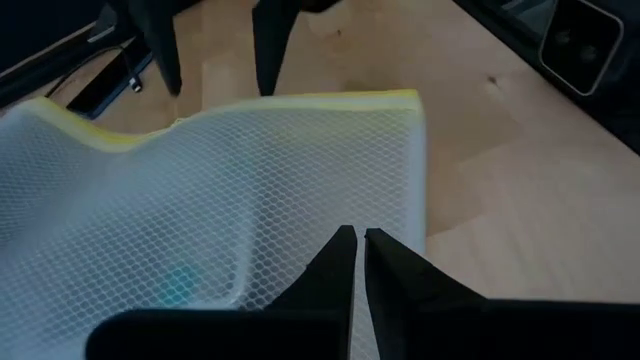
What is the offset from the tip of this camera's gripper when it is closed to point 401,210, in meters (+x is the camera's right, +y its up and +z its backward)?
(0.032, 0.004, -0.064)

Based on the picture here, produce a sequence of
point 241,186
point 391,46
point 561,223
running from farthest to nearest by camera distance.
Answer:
point 391,46 > point 241,186 > point 561,223

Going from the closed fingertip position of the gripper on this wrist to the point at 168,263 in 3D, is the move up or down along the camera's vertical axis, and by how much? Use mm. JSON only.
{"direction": "down", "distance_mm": 26}

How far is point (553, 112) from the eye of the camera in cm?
18.7

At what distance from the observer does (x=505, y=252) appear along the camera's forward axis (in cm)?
15.7

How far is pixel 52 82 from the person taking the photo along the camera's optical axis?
512mm

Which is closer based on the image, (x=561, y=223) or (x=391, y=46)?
(x=561, y=223)

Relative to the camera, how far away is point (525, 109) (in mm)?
194

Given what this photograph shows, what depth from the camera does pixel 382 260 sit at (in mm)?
76

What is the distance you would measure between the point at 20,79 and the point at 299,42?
0.52m

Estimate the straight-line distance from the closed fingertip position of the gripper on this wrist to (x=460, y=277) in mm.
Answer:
80

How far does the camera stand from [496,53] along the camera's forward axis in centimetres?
22.6

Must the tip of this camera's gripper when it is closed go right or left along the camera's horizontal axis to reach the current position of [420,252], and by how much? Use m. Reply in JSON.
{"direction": "right", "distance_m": 0.039}

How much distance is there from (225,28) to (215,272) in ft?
1.11

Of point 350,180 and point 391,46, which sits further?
point 391,46

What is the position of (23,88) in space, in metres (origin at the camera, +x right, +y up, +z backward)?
(-0.488, 0.153, -0.523)

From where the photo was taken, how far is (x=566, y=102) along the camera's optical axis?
18.7cm

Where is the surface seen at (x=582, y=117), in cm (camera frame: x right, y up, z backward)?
(14.5, 3.6, -17.9)

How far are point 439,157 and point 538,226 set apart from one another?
6.4 centimetres

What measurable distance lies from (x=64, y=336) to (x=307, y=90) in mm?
228

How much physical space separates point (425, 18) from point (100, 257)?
298 mm

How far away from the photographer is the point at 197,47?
40.0cm

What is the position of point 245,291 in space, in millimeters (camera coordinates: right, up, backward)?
(-39, -55, -164)

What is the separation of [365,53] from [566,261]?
0.691 ft

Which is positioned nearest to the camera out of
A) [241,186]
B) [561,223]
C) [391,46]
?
[561,223]

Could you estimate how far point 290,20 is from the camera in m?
0.22
